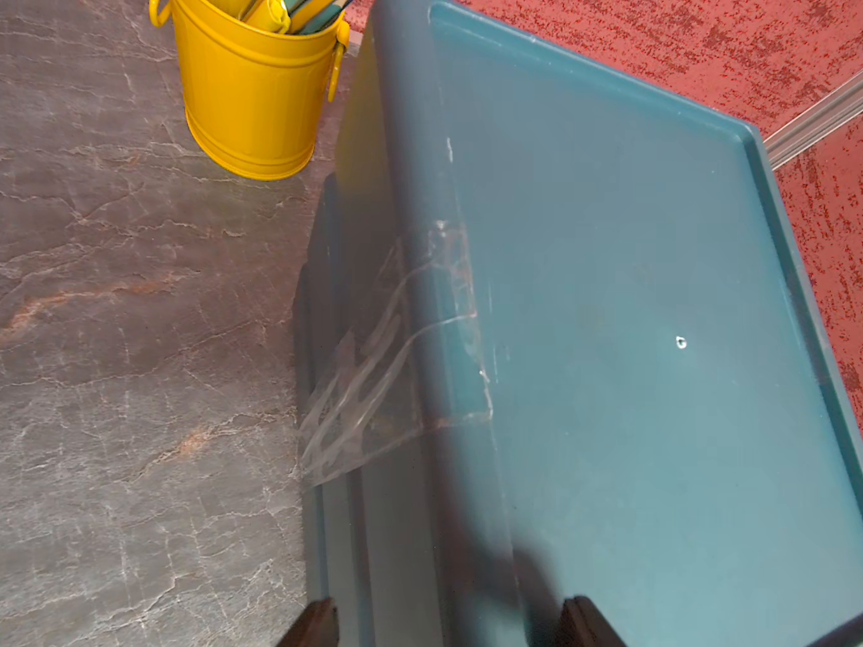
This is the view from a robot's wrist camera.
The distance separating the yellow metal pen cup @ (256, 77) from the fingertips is 29cm.
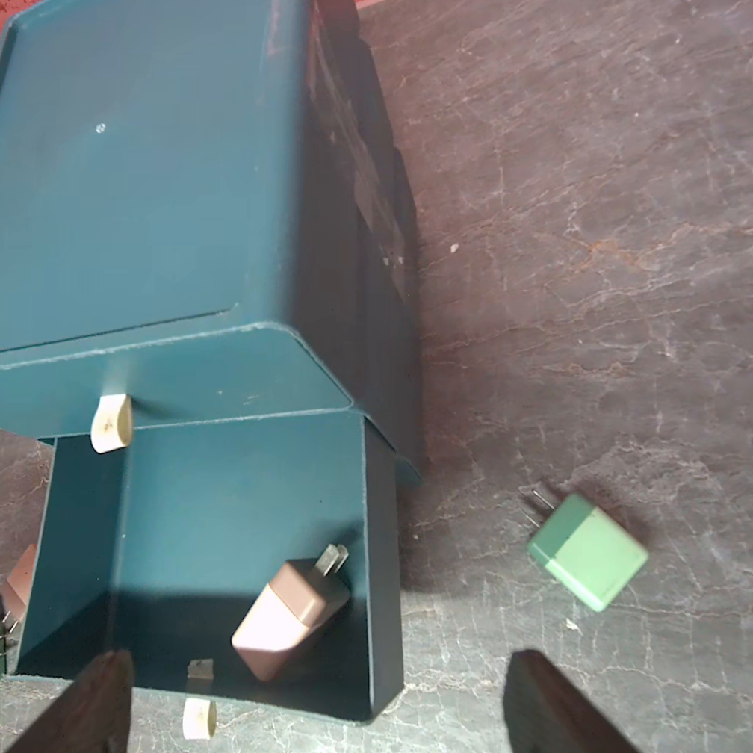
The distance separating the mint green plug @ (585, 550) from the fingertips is 22cm.
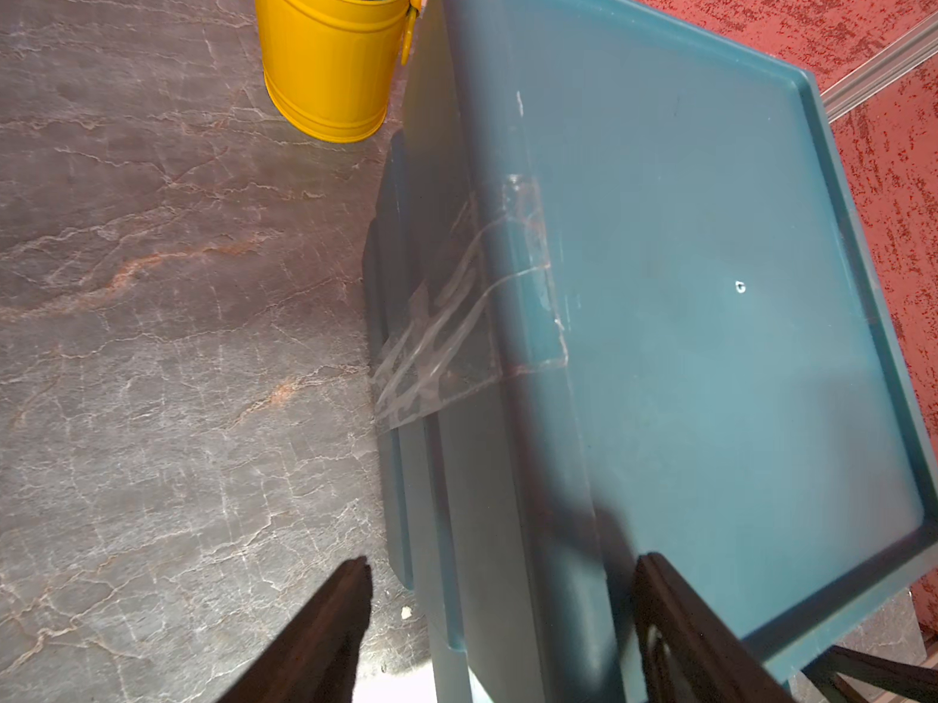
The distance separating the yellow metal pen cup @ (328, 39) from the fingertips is 29cm.
